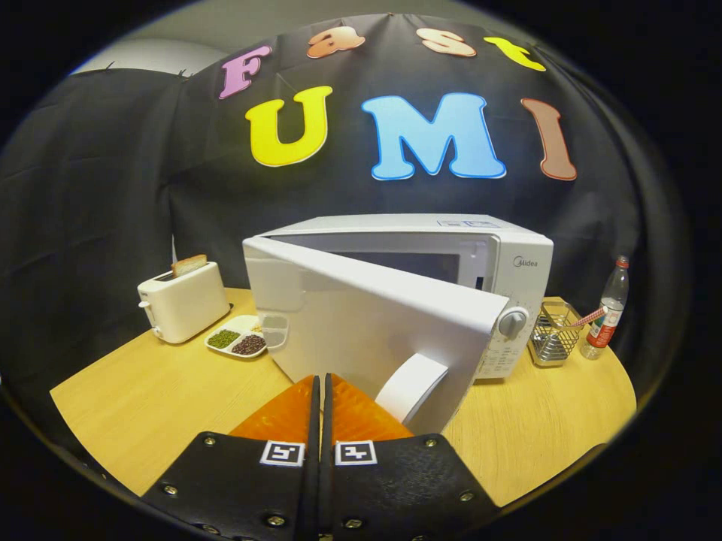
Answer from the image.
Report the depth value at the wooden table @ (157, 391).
26.4 centimetres from the camera.
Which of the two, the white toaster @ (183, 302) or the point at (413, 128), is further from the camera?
The point at (413, 128) is further.
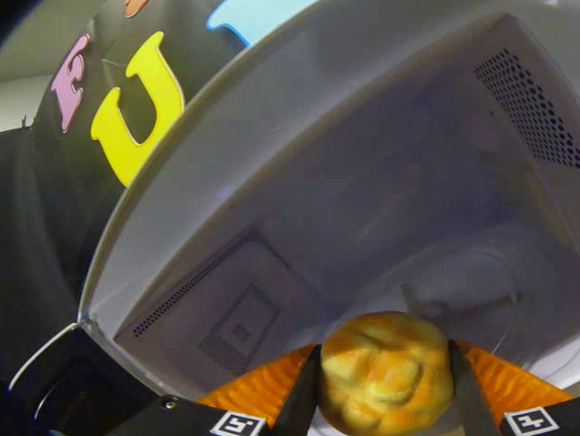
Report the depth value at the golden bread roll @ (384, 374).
9.4 centimetres from the camera.
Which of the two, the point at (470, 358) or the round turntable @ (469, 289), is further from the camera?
The round turntable @ (469, 289) is further.
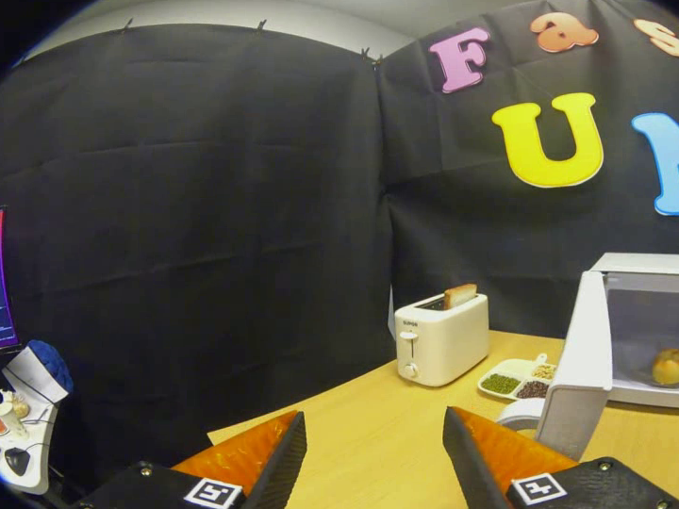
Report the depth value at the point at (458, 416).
11.7 centimetres from the camera.
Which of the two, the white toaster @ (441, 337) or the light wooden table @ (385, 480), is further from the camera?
The white toaster is further.
